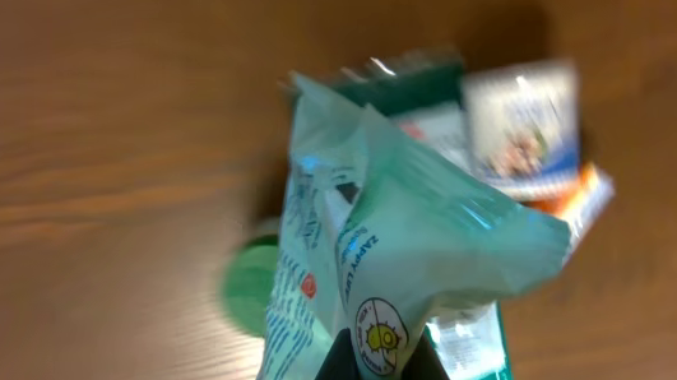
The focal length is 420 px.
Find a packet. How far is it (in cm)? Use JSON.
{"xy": [519, 97], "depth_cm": 29.1}
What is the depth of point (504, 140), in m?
0.30
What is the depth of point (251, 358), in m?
0.36
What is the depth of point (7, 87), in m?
0.29
